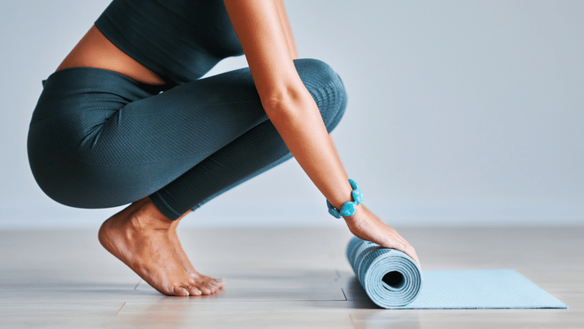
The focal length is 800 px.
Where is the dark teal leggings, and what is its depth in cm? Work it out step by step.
Pixel: (161, 136)
Endpoints: (29, 151), (342, 112)
Apparent size = sqrt((342 - 29)**2 + (151 - 112)**2) = 315 px
Physical size ~ 56.2 cm
Depth = focal length * physical size / apparent size = 800 * 56.2 / 315 = 142.7 cm
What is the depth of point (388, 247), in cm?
137.5
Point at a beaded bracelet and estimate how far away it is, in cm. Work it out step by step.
Pixel: (347, 205)
Endpoints: (334, 216), (360, 190)
Apparent size = sqrt((360 - 334)**2 + (216 - 190)**2) = 37 px
Physical size ~ 6.1 cm
Depth = focal length * physical size / apparent size = 800 * 6.1 / 37 = 131.9 cm
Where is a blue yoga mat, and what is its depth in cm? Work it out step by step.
Pixel: (438, 286)
Endpoints: (353, 269), (565, 306)
Apparent size = sqrt((565 - 353)**2 + (306 - 269)**2) = 215 px
Physical size ~ 38.4 cm
Depth = focal length * physical size / apparent size = 800 * 38.4 / 215 = 142.9 cm
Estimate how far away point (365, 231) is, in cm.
135.7
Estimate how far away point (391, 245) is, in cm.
137.2
